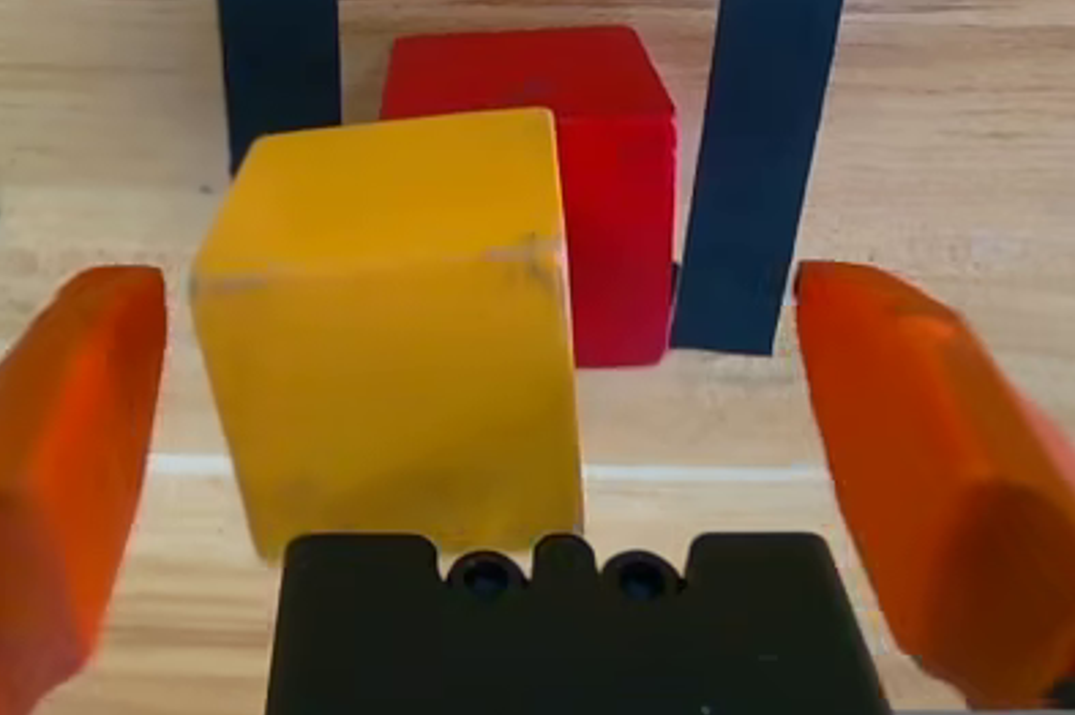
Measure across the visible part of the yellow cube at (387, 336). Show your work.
True size ≈ 3.8 cm
Endpoints: (199, 348), (572, 325)
Size in pixels = √((572 − 199)² + (348 − 325)²) = 374 px
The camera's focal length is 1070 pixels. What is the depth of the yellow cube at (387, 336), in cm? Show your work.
Distance = focal length × true size / size in pixels = 1070 × 3.8 / 374 = 10.9 cm
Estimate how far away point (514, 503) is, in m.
0.12
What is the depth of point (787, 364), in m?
0.21
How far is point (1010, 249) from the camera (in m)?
0.19
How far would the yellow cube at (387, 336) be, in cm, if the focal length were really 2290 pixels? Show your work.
Distance = focal length × true size / size in pixels = 2290 × 3.8 / 374 = 23.3 cm
